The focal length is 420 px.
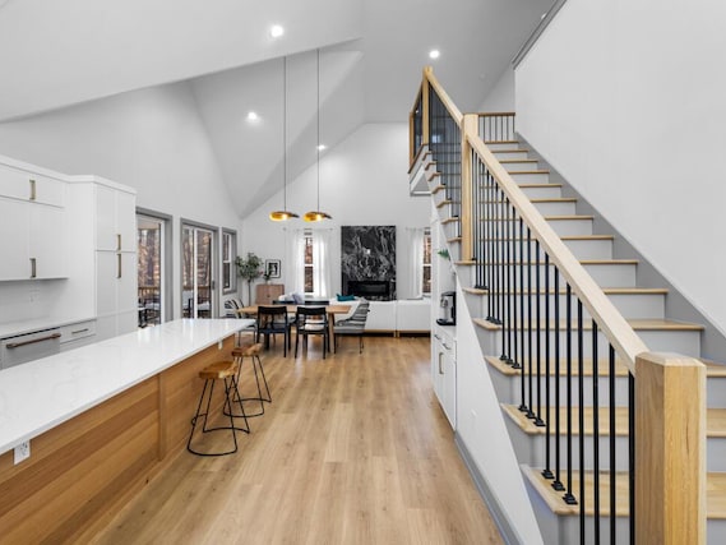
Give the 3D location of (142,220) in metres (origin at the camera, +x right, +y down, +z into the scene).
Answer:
(-3.26, -0.77, 6.04)

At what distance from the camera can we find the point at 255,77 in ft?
22.0

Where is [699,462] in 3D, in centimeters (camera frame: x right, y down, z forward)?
(66, 37, 85)

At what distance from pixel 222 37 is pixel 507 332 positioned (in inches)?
174

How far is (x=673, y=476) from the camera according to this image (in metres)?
0.86

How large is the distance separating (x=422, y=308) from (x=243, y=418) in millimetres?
5143

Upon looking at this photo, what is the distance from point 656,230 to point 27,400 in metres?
3.43

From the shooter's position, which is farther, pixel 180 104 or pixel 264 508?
pixel 180 104

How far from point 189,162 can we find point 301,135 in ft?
7.28

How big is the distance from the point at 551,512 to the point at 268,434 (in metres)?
2.52

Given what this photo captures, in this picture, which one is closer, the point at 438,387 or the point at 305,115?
the point at 438,387

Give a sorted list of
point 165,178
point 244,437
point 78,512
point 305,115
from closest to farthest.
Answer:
point 78,512 < point 244,437 < point 165,178 < point 305,115

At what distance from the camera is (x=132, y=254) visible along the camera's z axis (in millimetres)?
4861

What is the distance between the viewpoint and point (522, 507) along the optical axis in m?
1.94

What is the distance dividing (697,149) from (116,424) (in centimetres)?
351

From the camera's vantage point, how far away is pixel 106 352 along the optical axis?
264cm

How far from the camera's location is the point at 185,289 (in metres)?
7.26

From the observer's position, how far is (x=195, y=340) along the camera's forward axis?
10.3 ft

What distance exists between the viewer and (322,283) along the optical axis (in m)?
10.2

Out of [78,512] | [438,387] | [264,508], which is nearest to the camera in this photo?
[78,512]

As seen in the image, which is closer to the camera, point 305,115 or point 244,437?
point 244,437

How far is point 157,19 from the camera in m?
3.80

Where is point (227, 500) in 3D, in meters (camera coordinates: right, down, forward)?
(-0.81, 1.37, 2.48)
